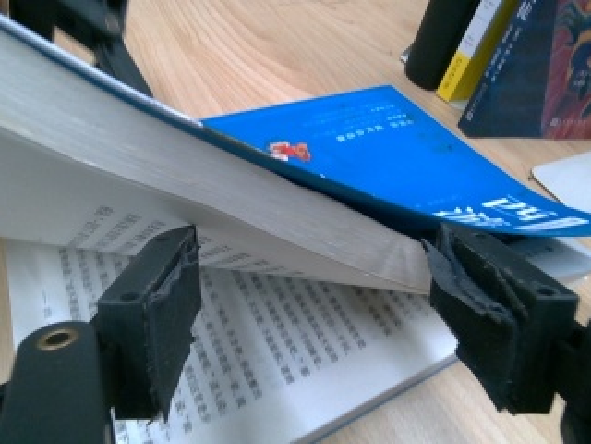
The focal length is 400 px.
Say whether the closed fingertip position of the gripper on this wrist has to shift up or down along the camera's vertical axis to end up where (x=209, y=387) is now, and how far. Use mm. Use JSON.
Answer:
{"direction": "down", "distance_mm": 52}

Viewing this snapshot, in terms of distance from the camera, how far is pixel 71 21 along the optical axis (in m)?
0.158

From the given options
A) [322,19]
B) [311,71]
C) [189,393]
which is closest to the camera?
[189,393]

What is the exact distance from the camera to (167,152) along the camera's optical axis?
10.3 cm

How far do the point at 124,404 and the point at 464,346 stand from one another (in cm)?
6.6

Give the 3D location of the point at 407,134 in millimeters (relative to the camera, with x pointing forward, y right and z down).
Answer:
(241, 67, -52)

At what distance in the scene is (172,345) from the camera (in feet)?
0.248

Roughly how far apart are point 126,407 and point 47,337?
0.059 feet

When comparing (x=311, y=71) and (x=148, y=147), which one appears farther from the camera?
(x=311, y=71)

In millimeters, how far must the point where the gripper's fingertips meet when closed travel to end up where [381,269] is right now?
24

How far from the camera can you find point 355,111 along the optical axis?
0.824 ft

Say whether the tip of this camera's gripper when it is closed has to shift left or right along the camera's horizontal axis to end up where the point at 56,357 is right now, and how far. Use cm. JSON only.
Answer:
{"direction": "left", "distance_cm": 4.1}

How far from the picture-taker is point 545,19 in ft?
0.820

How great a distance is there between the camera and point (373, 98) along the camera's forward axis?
263 mm

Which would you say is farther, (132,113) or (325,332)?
(325,332)

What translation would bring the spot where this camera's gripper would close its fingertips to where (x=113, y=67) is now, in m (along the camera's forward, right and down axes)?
(0.044, -0.078, -0.068)

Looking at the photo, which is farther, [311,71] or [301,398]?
[311,71]

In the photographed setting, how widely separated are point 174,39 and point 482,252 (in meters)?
0.331

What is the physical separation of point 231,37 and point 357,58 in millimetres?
113

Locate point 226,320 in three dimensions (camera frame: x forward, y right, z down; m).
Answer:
(0.157, -0.027, 0.039)

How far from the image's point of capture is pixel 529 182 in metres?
0.283

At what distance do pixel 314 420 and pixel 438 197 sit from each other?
0.412ft

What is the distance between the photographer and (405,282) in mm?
122

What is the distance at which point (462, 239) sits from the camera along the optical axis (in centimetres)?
9.0

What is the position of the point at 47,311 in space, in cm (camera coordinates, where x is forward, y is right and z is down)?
(16.2, -10.3, 3.7)

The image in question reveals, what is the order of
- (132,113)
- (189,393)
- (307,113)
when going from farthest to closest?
(307,113) → (189,393) → (132,113)

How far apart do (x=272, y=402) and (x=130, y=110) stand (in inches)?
4.16
